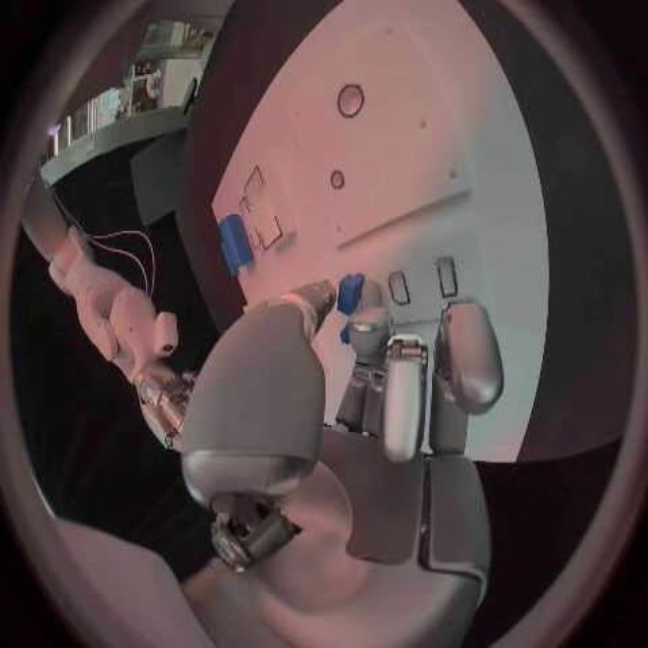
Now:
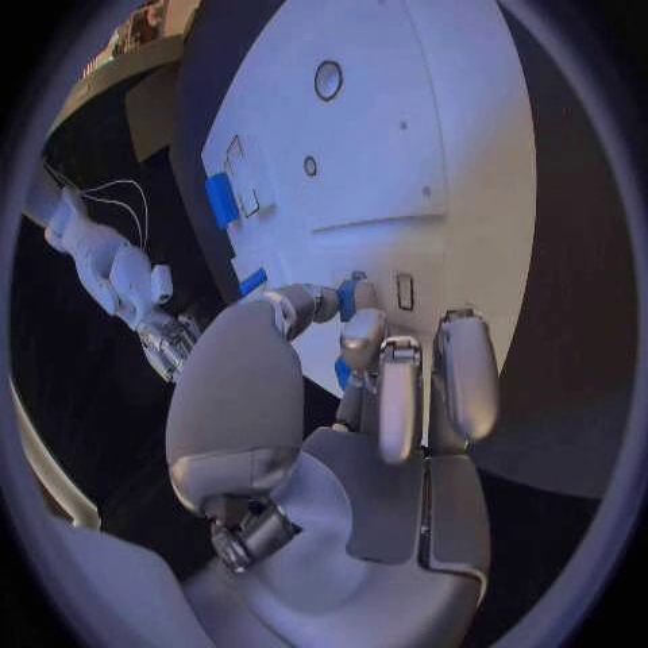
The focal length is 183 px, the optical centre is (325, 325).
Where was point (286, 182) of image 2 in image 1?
[308, 205]
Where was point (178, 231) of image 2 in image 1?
[185, 290]
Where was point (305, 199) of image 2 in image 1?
[332, 213]
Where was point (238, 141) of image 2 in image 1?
[258, 170]
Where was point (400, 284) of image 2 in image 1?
[441, 270]
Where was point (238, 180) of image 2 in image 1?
[255, 215]
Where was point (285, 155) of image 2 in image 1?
[308, 177]
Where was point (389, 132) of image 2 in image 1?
[410, 132]
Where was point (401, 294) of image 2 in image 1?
[444, 281]
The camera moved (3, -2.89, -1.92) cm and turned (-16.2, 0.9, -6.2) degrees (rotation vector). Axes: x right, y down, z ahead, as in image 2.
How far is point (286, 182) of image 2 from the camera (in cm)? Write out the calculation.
In image 1: (308, 205)
Lens distortion: too large to triangulate
Depth ~ 14.8 cm
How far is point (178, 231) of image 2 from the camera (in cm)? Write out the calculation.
In image 1: (185, 290)
Lens distortion: too large to triangulate
Depth ~ 44.8 cm
